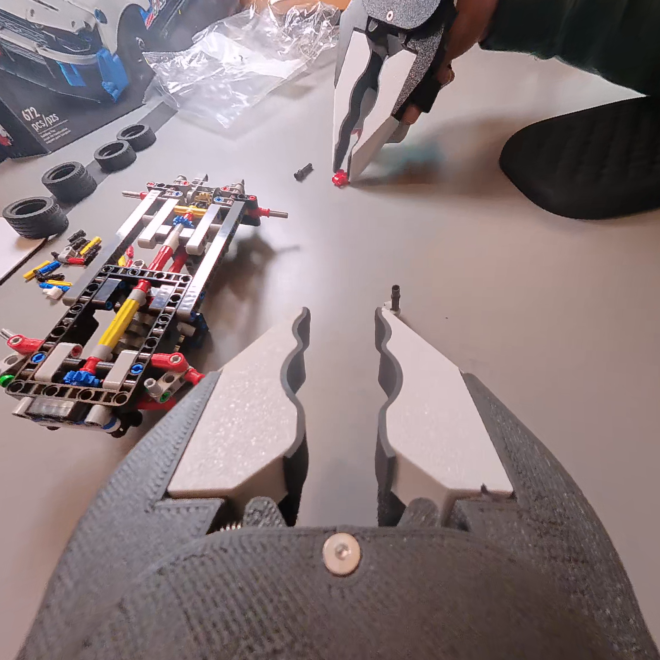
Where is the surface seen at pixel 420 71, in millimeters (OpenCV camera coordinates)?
(70, -194, 238)

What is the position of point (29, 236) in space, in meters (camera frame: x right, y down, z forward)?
(-0.288, -0.090, 0.320)

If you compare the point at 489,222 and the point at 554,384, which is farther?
the point at 489,222

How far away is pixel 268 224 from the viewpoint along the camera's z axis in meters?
0.293

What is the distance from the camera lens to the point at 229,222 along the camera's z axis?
0.235m

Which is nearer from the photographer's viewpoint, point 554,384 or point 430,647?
point 430,647

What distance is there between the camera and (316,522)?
0.504 ft

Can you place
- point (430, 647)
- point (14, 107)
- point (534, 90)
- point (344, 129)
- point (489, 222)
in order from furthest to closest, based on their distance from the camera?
point (14, 107), point (534, 90), point (344, 129), point (489, 222), point (430, 647)

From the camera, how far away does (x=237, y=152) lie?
1.234 feet

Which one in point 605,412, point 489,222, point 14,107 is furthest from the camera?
point 14,107

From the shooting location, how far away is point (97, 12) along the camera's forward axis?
0.418m

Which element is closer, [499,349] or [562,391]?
[562,391]

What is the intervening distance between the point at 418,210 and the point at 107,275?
0.236 m

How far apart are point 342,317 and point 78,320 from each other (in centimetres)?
15.3

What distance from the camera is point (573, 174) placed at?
241mm

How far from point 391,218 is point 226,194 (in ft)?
0.454

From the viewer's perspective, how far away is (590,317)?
19.1cm

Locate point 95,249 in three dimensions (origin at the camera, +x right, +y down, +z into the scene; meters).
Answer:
(-0.216, -0.075, 0.304)

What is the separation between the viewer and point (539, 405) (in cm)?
16.7

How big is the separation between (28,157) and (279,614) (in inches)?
24.73

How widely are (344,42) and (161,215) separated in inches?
8.28

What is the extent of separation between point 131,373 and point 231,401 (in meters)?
0.101

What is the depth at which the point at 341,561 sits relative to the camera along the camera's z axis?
0.169 feet
